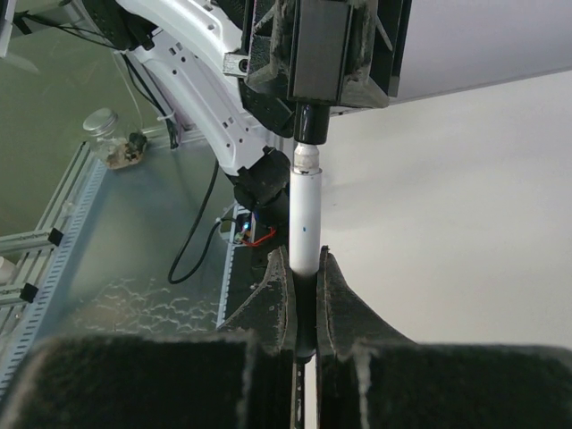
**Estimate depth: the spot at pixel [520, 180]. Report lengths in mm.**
568

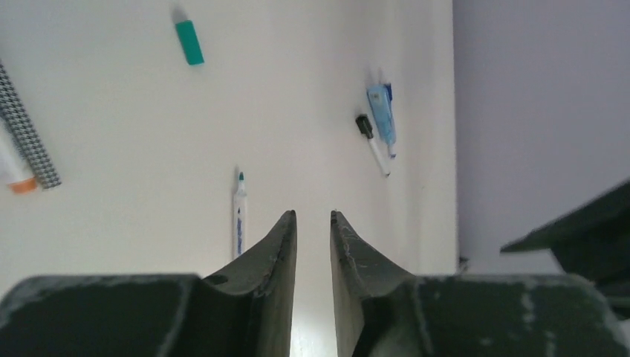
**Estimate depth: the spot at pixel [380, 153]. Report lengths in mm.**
445

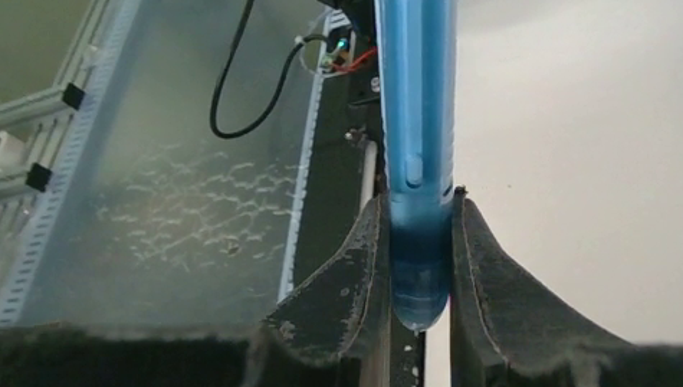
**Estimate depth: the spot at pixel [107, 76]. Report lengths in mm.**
858

